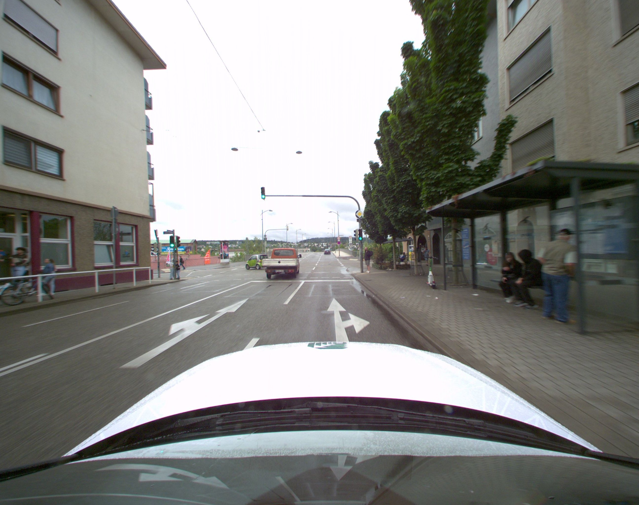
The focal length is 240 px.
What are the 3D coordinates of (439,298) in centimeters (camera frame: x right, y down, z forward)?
(339, 136, 698)

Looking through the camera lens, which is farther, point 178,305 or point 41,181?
point 41,181

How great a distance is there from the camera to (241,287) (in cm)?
1116

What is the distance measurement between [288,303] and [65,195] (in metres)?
13.2

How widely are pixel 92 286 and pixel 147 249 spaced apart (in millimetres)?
4598

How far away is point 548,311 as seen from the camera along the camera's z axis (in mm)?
4707

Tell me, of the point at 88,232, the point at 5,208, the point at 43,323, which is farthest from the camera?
the point at 88,232

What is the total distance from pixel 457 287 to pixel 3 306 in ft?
51.7

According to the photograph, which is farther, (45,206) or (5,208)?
(45,206)

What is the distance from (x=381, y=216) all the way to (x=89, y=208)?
57.6 feet

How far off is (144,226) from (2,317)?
1039cm

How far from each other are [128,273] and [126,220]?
338 cm

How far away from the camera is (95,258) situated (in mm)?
13381

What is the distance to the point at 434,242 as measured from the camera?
20.5 m

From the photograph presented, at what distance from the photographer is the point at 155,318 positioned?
5.88m

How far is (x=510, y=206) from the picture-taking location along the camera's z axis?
6.72 metres

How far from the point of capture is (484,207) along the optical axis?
689 centimetres

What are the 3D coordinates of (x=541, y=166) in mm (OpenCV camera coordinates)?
(3578, -1380, 3937)

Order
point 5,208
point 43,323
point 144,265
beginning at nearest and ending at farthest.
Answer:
point 43,323
point 5,208
point 144,265

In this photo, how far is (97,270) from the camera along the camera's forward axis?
11.2m

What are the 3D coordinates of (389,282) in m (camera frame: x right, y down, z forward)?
(3.01, 1.43, 11.05)

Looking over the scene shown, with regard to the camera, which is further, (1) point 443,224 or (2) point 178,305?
(1) point 443,224

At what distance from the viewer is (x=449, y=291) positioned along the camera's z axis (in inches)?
317
